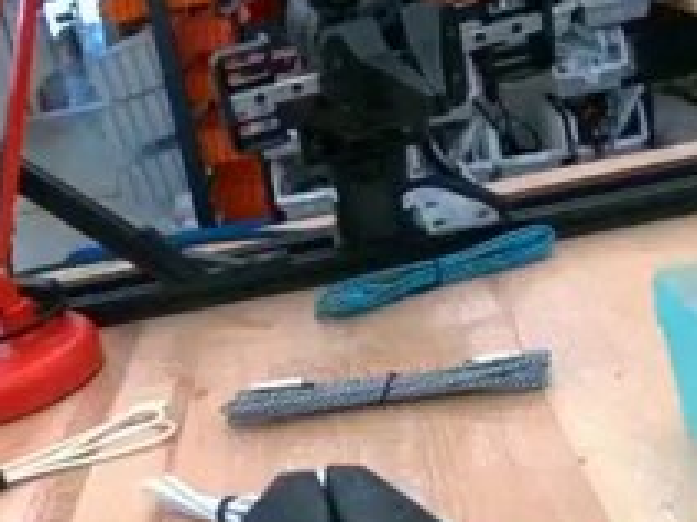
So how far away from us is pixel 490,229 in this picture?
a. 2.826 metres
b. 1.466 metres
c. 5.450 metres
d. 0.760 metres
d
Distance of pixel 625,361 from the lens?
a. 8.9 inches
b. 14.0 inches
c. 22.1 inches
c
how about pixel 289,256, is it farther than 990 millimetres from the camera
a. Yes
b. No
b
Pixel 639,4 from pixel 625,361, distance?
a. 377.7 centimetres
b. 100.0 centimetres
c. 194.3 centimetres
c
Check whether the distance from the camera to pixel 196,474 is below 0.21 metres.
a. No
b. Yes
a
